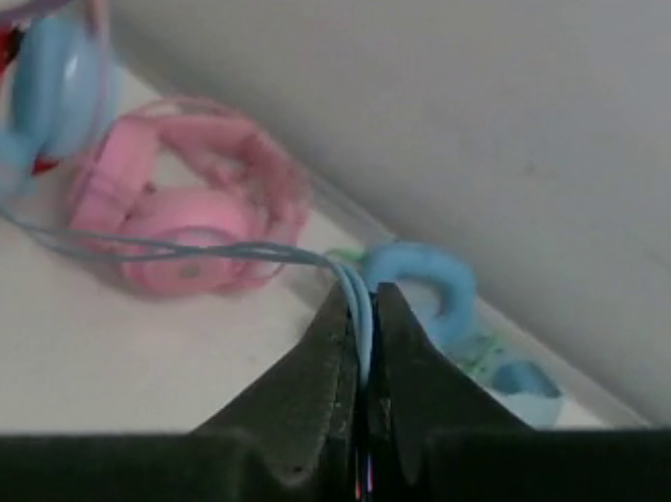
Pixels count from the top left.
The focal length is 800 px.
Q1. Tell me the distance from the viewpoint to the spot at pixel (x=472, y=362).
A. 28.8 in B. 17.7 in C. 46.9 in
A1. A

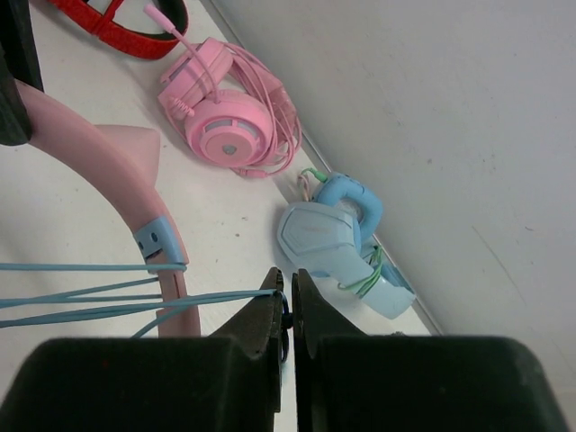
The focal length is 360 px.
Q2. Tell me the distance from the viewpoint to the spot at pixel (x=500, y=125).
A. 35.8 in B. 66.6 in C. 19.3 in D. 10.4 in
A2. C

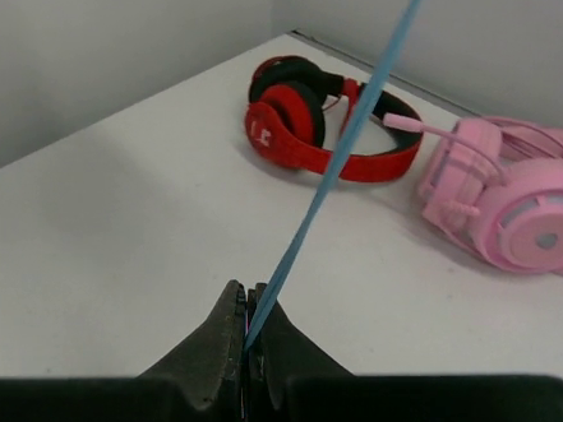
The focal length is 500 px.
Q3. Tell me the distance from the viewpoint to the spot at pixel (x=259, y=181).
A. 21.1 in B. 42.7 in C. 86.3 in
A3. A

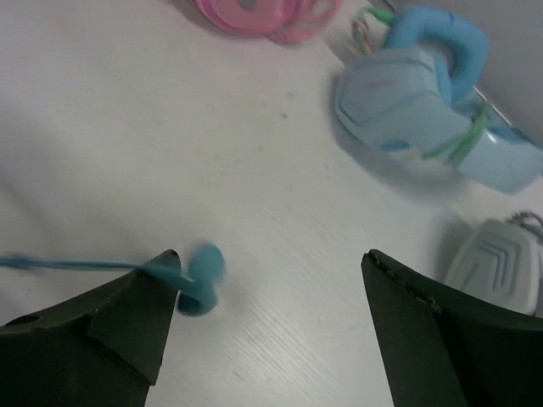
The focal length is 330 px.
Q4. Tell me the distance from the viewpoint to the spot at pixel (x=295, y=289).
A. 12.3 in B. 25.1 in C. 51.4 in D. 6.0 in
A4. A

